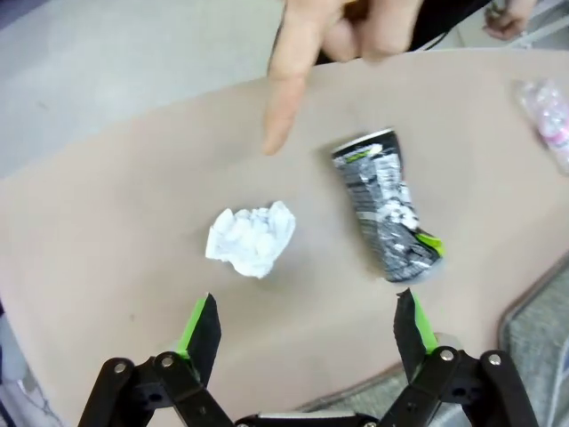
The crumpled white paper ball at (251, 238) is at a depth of 0.223 meters.
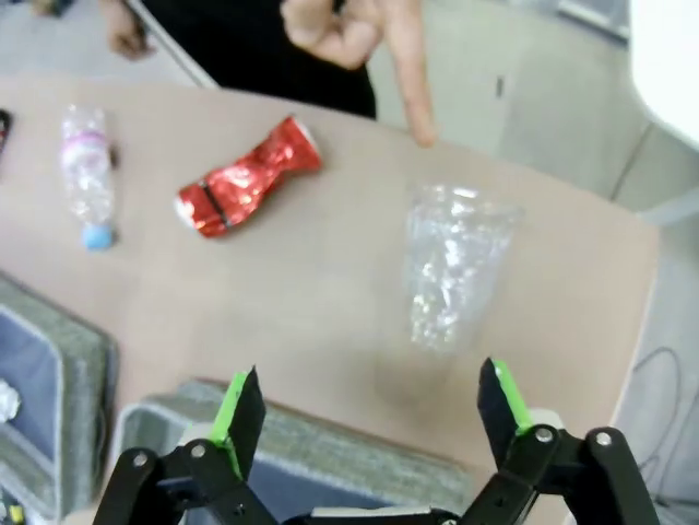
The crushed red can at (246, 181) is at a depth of 0.310 meters.
